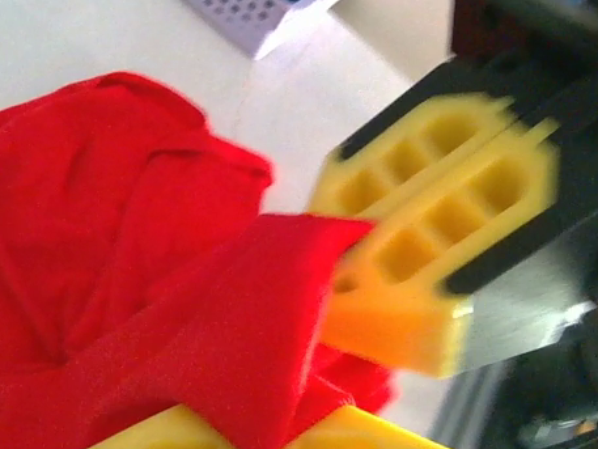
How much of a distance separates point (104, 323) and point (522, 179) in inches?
10.63

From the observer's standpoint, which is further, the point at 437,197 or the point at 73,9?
the point at 73,9

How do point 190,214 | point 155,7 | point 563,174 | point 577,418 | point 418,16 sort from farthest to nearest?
point 418,16 > point 155,7 > point 577,418 > point 190,214 > point 563,174

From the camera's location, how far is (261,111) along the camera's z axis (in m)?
0.51

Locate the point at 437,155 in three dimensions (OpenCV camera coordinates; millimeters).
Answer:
(32, -16, 123)

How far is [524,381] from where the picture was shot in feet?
1.53

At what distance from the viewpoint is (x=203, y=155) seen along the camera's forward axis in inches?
16.65

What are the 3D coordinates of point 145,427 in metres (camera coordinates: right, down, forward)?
(-0.022, 0.029, 0.073)

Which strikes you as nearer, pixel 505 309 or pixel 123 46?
pixel 505 309

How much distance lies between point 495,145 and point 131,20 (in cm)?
46.5

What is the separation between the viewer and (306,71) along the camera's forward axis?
56.8 cm

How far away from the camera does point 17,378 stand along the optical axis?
280mm

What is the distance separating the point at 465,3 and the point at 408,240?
0.233 ft

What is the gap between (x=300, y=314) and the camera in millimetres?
87

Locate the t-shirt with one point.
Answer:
[164, 337]

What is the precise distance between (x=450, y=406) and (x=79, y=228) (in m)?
0.33

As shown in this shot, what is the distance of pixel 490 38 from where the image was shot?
5.42 inches

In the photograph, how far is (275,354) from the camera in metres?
0.08
